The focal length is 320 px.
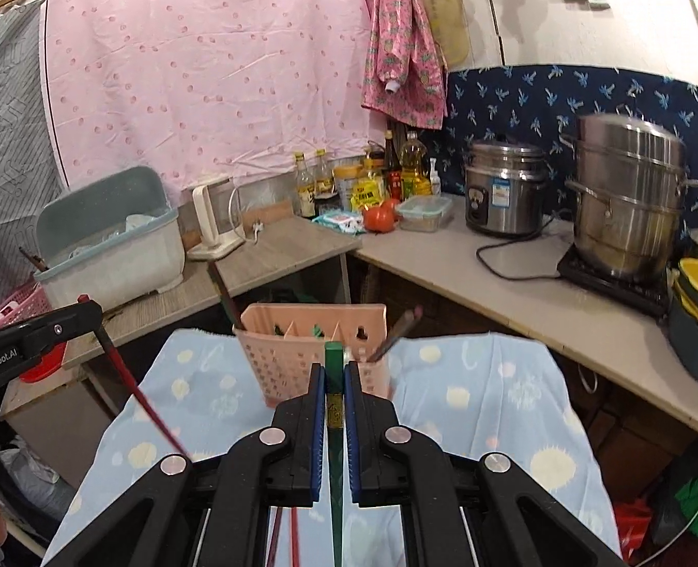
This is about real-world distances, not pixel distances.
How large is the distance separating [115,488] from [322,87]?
4.265 feet

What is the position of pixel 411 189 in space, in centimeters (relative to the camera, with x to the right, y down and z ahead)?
(22.1, -33.2, 108.5)

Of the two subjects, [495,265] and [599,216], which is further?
[495,265]

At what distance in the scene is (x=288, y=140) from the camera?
103.7 centimetres

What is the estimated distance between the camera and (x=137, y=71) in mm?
622

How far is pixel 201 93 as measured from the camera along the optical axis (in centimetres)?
78.5

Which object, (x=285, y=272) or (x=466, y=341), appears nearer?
(x=466, y=341)

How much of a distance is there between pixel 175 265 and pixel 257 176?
18.13 inches

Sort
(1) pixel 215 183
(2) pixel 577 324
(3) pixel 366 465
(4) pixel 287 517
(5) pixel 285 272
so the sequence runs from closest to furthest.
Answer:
(3) pixel 366 465 < (4) pixel 287 517 < (2) pixel 577 324 < (5) pixel 285 272 < (1) pixel 215 183

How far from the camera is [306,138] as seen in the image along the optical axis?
1.077 m

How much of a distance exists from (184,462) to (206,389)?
0.496 meters

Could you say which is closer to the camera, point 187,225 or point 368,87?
point 187,225

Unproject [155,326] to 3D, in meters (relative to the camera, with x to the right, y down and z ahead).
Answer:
(-0.414, 0.090, 0.593)

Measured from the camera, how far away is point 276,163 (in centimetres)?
104.0

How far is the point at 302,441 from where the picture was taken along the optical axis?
73 millimetres

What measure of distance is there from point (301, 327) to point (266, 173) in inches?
30.36

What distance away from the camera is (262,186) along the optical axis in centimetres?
105.5

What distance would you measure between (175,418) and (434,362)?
42.4 cm

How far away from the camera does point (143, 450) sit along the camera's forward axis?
36.5cm

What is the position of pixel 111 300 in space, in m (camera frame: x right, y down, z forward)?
(-0.570, 0.035, 0.619)

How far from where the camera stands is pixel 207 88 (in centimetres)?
79.0

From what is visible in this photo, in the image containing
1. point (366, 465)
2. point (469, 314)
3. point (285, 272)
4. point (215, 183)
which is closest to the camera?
point (366, 465)

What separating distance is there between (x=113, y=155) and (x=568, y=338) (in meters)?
1.193
